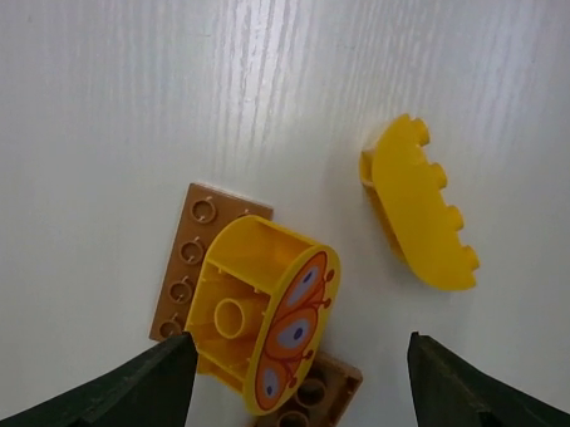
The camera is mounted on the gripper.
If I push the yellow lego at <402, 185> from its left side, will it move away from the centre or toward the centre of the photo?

away from the centre

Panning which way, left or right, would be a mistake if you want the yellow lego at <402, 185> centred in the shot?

left

